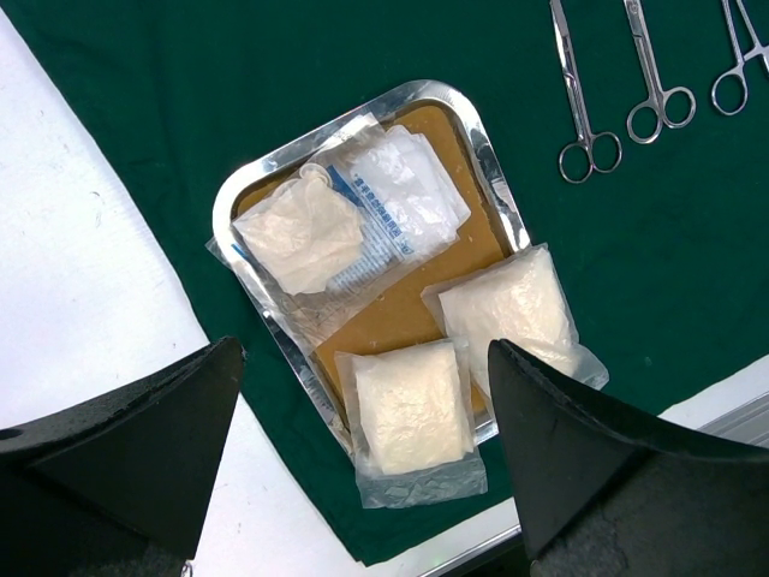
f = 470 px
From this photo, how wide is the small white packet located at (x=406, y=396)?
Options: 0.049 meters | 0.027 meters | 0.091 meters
0.091 meters
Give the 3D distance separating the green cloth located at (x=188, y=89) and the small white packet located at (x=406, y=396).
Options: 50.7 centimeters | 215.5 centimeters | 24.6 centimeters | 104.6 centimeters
24.6 centimeters
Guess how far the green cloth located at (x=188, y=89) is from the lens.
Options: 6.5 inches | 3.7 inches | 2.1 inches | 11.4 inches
11.4 inches
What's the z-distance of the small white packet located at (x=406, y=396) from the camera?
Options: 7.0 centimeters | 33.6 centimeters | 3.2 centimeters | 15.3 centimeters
33.6 centimeters
